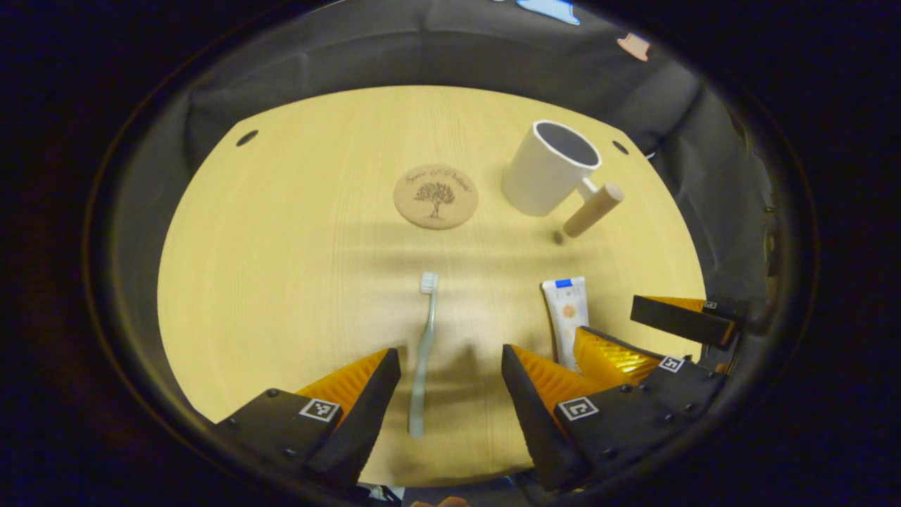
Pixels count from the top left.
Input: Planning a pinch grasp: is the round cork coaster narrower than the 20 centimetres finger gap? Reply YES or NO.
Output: YES
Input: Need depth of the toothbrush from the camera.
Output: 19.4 centimetres
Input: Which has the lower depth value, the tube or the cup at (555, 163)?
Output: The cup
